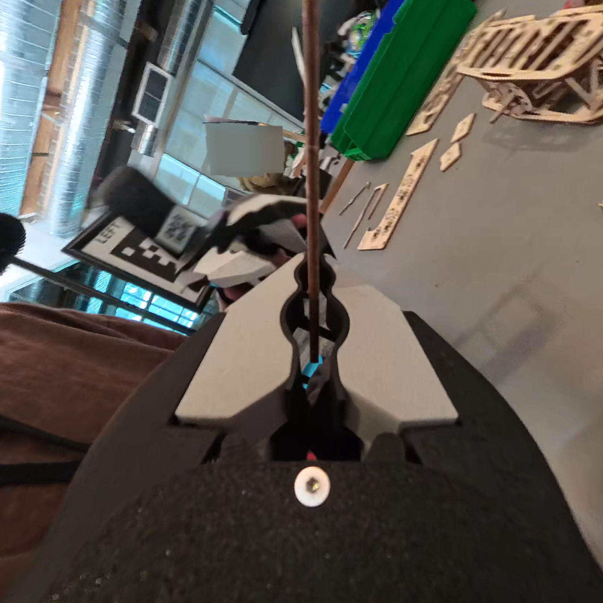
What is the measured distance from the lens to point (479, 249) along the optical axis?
214 mm

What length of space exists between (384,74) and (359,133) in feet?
0.33

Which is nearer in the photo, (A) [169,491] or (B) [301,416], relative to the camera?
(A) [169,491]

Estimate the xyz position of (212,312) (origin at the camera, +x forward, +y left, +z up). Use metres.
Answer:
(3.438, 1.004, -0.109)

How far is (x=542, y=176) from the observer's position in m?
0.19

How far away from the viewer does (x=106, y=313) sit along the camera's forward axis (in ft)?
15.40

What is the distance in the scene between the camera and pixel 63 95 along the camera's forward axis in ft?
9.24

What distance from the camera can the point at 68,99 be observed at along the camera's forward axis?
2797mm

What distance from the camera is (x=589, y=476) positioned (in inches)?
4.37

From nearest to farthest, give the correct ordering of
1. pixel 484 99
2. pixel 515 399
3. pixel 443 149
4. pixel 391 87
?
pixel 515 399
pixel 484 99
pixel 443 149
pixel 391 87

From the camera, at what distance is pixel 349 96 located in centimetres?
91.5

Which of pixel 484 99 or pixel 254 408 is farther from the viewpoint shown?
pixel 484 99

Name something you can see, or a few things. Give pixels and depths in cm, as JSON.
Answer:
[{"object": "flat parts strip", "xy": [399, 202], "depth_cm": 38.5}, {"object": "wooden parts sheet", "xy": [442, 95], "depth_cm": 41.6}, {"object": "wooden model", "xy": [556, 64], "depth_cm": 15.1}]

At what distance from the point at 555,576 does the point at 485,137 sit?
1.118ft

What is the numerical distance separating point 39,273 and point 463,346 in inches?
78.09

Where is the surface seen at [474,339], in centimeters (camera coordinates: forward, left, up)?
(18.6, -11.5, -2.4)

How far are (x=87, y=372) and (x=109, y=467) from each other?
307 millimetres

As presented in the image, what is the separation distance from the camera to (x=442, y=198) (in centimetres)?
29.5
